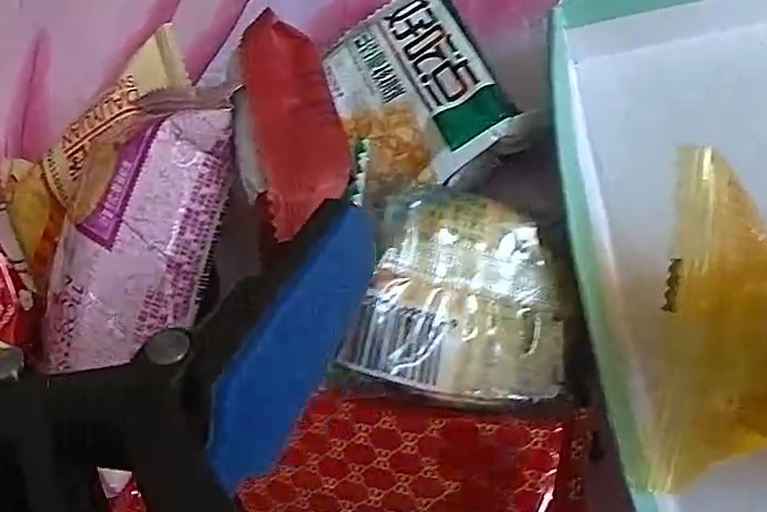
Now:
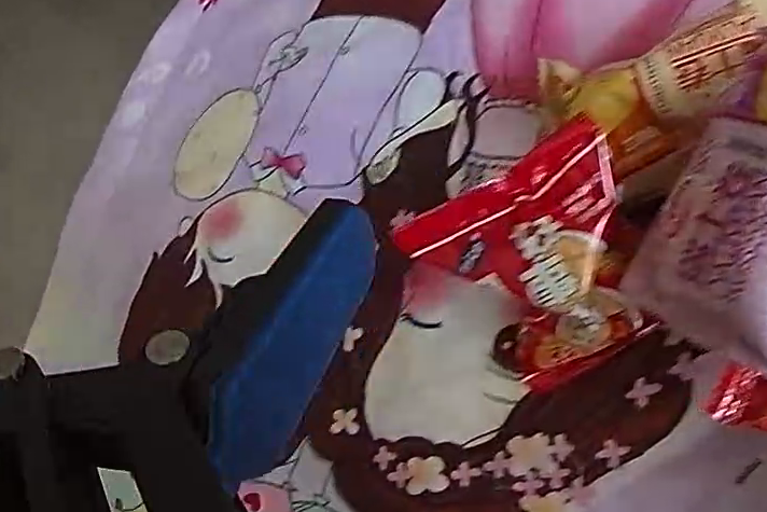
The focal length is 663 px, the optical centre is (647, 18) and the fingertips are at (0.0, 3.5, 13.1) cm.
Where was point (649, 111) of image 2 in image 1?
[60, 205]
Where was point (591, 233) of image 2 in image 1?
[6, 340]
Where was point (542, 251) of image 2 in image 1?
out of view
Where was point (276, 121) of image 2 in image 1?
out of view
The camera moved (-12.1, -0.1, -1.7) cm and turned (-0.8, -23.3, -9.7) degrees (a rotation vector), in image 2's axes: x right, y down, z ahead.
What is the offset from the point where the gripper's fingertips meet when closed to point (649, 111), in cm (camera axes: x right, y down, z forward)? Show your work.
Same point in image 1: (60, 205)
Lens distortion: too large to triangulate
Depth by eye ≈ 21.8 cm
Right of the camera = (x − centre x) × depth / focal length = (649 − 647) × 21.8 / 663 = 0.1 cm
Down from the camera = (y − centre y) × depth / focal length = (111 − 18) × 21.8 / 663 = 3.1 cm
From the fingertips = (right, down, depth) − fingertips = (0.1, 3.1, 21.8) − (0.0, 3.5, 13.1) = (0.1, -0.4, 8.7) cm
Between the fingers? no
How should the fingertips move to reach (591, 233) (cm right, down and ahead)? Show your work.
Same point in image 1: (6, 340)
Lens distortion: too large to triangulate
Depth by eye ≈ 18.3 cm
Right of the camera ≈ -1.6 cm
Down from the camera ≈ 6.2 cm
From the fingertips = (right, down, depth) − fingertips = (-1.6, 6.2, 18.3) − (0.0, 3.5, 13.1) = (-1.6, 2.7, 5.2) cm
Between the fingers? no
